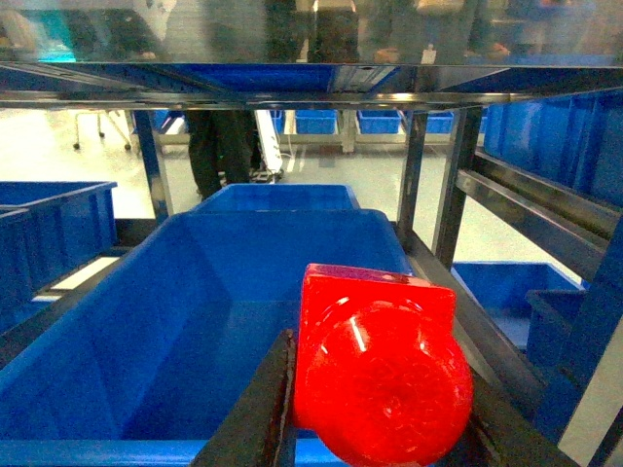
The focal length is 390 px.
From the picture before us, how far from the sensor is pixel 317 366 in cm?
6.8

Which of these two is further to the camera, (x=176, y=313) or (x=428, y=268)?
(x=428, y=268)

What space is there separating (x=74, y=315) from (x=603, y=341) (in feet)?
1.41

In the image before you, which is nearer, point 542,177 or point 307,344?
point 307,344

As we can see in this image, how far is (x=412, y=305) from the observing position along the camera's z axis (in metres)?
0.07

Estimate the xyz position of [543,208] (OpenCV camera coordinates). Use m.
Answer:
(0.366, -0.057, 0.629)

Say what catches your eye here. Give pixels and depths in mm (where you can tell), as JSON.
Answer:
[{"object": "red block", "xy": [375, 374], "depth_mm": 63}, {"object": "rail", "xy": [293, 97]}, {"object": "steel shelf", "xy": [448, 186], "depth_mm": 1007}, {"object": "dark blue crate", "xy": [196, 311], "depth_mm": 640}]

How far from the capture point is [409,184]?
106.2 cm

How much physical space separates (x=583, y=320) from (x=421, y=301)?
1.008 ft

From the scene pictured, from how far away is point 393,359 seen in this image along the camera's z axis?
6.4cm

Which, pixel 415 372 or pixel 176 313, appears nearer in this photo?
pixel 415 372

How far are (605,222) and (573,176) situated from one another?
0.462 feet

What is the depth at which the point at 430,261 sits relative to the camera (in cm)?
87.3

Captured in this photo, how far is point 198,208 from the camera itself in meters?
0.82

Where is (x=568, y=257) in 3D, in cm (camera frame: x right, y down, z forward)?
(34.7, 1.9, 53.7)

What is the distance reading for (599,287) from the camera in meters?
0.29

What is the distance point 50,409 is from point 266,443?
12.79 inches

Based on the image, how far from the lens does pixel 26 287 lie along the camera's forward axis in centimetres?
74.9
